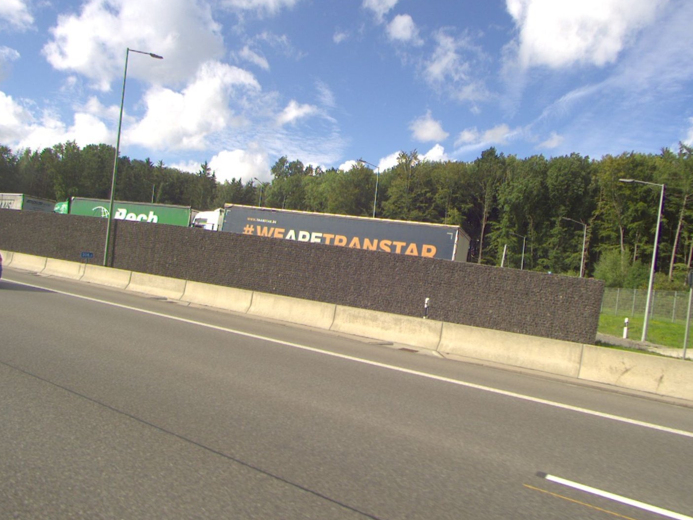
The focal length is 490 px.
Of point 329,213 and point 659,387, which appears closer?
point 659,387

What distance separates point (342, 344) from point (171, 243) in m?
16.4

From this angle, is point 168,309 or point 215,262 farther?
point 215,262

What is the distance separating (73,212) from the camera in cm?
3771

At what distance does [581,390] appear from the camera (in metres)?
9.53

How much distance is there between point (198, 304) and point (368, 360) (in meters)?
9.75

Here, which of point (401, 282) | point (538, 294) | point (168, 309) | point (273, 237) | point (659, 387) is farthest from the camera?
point (273, 237)

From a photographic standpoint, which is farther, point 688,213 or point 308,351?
point 688,213

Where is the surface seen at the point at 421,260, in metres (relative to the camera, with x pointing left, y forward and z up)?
(-3.14, 20.08, -0.05)

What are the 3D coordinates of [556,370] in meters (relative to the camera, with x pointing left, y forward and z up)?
(-4.92, 11.07, -2.48)

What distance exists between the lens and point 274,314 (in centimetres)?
1609

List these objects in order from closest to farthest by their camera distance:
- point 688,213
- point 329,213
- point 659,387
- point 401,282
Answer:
1. point 659,387
2. point 401,282
3. point 329,213
4. point 688,213

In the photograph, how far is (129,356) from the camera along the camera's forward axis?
7.38 m

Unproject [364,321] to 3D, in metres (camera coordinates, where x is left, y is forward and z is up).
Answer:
(-0.54, 14.26, -1.75)

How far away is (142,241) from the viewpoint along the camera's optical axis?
2685cm

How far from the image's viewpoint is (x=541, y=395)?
8.56 m

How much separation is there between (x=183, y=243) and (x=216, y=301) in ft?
28.8

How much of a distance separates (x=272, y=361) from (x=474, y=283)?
40.7 feet

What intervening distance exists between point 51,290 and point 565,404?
16408 millimetres

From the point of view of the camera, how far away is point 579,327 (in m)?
17.2

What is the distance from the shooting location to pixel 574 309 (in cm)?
1740

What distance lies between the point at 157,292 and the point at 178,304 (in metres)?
2.17

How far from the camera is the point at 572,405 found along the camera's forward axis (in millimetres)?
7884
